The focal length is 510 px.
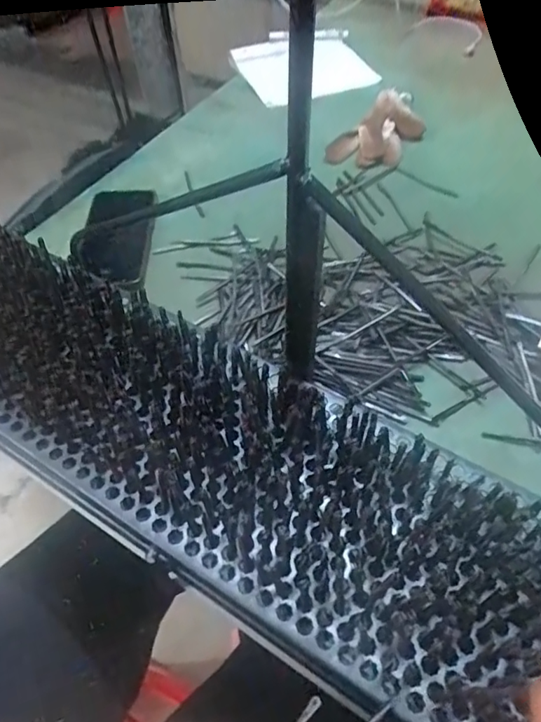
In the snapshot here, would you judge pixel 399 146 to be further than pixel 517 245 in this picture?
Yes

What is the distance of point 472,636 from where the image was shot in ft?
0.81

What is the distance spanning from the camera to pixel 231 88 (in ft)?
2.61

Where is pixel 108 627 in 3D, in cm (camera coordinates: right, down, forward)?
(-13.5, 22.2, 42.3)

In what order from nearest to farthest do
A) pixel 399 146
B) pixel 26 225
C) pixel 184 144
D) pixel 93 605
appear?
pixel 93 605 → pixel 26 225 → pixel 399 146 → pixel 184 144

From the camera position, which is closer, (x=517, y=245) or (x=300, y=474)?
(x=300, y=474)

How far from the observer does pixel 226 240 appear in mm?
577

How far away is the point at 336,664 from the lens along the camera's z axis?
24.3 centimetres

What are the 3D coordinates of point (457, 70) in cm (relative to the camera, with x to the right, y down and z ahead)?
(26.9, -41.7, 72.9)

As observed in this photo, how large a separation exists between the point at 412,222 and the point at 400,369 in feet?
0.73

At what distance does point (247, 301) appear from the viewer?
0.51m

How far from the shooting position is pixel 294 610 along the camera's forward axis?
257 millimetres

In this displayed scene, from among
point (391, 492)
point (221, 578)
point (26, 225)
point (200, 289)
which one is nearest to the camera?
point (221, 578)

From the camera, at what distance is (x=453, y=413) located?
43.0cm

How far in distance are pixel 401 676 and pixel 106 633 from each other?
280 millimetres

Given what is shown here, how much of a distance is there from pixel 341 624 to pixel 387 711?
40 millimetres

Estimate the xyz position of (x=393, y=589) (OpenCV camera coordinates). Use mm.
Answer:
(63, 118, 262)

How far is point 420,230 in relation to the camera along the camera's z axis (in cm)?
58.3

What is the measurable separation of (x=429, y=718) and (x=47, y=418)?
0.27 meters

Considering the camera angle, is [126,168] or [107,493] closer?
[107,493]

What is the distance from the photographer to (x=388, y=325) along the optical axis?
0.47 metres

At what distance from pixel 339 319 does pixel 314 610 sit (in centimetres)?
29.3

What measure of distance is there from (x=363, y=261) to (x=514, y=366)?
18.7 centimetres
